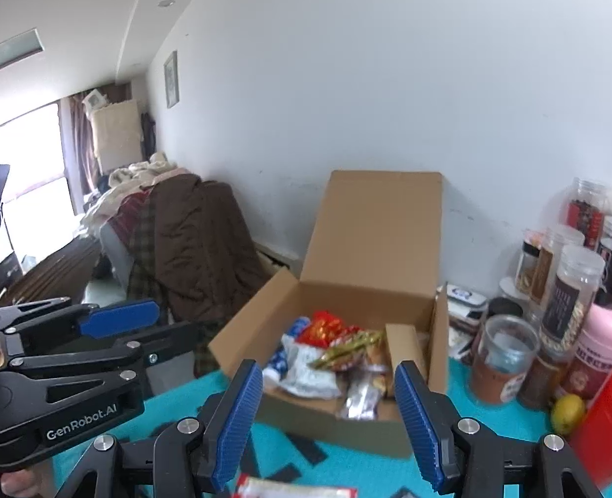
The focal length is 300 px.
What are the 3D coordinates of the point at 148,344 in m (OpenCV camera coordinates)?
(-0.081, 0.046, 0.134)

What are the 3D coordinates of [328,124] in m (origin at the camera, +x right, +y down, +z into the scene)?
(0.052, -0.320, 0.734)

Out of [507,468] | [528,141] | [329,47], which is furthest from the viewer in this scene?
[329,47]

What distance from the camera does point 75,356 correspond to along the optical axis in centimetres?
10.1

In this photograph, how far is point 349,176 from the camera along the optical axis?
598 mm

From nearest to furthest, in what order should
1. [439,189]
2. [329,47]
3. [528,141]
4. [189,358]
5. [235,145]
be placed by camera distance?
[528,141]
[439,189]
[329,47]
[189,358]
[235,145]

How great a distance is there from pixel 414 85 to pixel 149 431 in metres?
0.737

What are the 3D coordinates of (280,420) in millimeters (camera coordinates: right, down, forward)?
(-34, 203, 323)

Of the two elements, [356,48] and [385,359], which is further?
[356,48]

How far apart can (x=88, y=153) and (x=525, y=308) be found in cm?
347.3

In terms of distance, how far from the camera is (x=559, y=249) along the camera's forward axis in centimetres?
27.4

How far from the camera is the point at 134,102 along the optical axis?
2325mm

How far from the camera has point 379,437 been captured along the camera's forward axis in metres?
0.269

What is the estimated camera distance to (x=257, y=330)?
40.4 cm

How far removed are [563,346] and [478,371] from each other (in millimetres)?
122

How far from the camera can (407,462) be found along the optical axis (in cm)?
27.5

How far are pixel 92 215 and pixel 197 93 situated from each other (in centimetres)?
96.6

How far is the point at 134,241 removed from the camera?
2.518 feet

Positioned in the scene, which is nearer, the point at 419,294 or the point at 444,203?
the point at 419,294

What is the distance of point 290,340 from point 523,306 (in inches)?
14.48

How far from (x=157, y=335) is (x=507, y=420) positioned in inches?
16.66

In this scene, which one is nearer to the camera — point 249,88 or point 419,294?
point 419,294

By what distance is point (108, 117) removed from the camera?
2.226 metres
